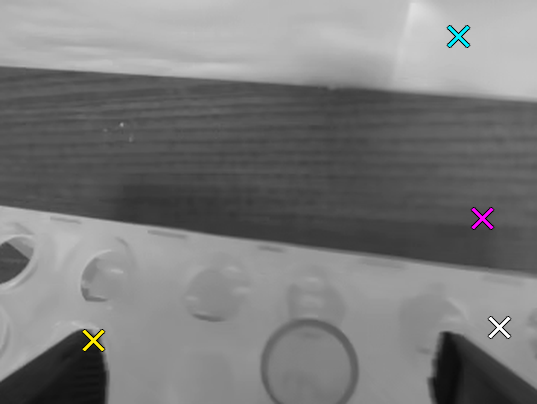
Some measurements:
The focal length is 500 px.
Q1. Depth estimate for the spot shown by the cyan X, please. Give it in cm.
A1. 23.9 centimeters

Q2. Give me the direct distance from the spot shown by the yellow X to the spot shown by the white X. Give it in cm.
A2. 9.7 centimeters

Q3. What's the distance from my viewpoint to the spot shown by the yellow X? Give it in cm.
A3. 9.5 centimeters

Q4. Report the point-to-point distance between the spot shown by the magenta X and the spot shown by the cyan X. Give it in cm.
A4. 8.8 centimeters

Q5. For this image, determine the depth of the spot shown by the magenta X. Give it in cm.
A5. 23.9 centimeters

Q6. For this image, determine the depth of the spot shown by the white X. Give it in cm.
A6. 12.5 centimeters

